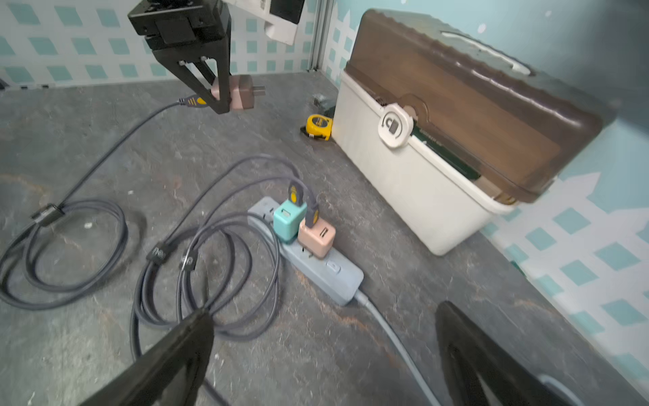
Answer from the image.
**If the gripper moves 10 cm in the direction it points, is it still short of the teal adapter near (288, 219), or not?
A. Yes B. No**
A

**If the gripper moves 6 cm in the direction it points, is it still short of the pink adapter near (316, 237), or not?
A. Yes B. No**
A

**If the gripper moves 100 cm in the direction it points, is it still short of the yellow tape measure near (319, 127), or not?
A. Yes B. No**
B

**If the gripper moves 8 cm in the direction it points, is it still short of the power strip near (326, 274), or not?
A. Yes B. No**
A

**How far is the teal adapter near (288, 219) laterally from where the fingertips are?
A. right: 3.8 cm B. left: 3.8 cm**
B

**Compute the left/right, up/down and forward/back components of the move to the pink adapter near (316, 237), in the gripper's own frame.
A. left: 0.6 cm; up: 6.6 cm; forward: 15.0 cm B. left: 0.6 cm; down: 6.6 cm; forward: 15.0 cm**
B

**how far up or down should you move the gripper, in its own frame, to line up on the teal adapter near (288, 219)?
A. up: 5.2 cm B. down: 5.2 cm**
B

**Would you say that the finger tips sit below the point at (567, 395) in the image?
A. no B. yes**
A

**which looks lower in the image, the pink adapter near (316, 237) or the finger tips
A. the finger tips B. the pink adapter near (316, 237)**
A

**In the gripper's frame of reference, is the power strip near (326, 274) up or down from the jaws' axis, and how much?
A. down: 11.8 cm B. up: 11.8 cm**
A

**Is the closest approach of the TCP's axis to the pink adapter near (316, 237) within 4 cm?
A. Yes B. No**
B

